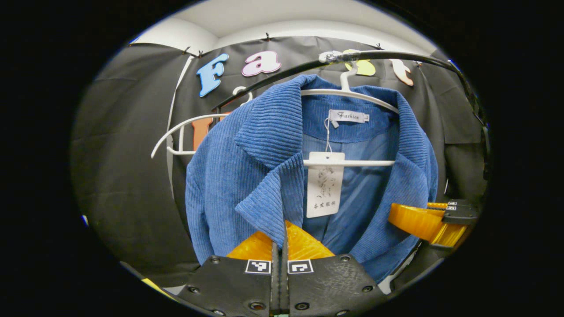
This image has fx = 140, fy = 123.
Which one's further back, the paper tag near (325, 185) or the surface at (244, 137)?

the paper tag near (325, 185)

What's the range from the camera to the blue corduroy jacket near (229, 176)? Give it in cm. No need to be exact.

12 centimeters

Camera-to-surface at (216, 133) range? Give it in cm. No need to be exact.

13 centimeters

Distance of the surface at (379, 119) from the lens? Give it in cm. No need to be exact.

14 centimeters

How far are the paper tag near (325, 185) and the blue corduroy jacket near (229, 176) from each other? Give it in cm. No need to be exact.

10 centimeters

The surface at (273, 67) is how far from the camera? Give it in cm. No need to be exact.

57 centimeters

